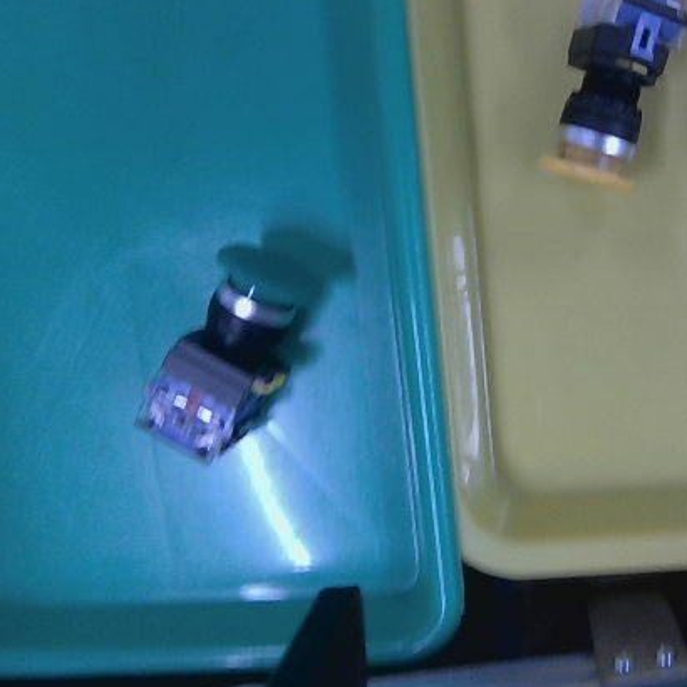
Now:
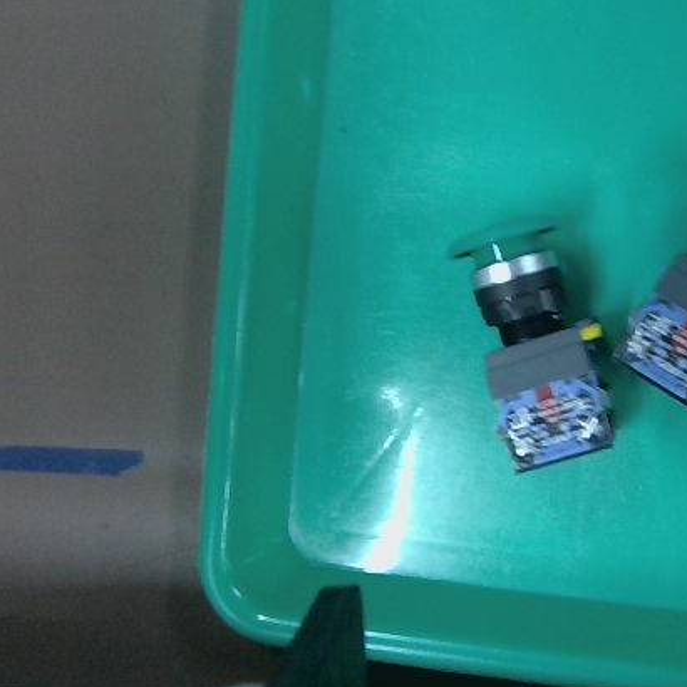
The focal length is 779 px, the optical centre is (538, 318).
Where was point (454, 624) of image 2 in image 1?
[69, 645]
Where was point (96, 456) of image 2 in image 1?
out of view
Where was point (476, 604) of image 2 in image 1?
[92, 624]
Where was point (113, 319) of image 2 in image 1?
out of view
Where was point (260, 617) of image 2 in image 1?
out of view
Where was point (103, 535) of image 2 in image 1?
out of view
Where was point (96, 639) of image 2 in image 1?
out of view
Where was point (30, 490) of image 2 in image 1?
out of view
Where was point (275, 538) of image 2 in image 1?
out of view
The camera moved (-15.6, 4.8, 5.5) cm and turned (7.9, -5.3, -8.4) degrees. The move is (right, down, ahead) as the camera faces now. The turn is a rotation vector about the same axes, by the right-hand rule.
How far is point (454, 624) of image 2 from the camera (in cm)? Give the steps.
Same point in image 1: (69, 645)
Lens distortion: small
Without the rotation = (69, 645) rotated by (-7.9, 5.3, 8.4) degrees = (87, 688)
Shift in x = 87 - 454 = -367 px
Pixels from centre = 87 - 538 = -451 px
Depth = (focal length × move right - pixels from centre × move ahead) / shift = (779 × (-15.6) - (-451) × 5.5) / (-367) = (-12152.4 - (-2480.5)) / (-367) = -9671.9 / (-367) = 26.4 cm
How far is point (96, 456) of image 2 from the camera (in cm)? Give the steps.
Same point in image 1: out of view, so can't triangulate
Depth by eye ≈ 29.3 cm
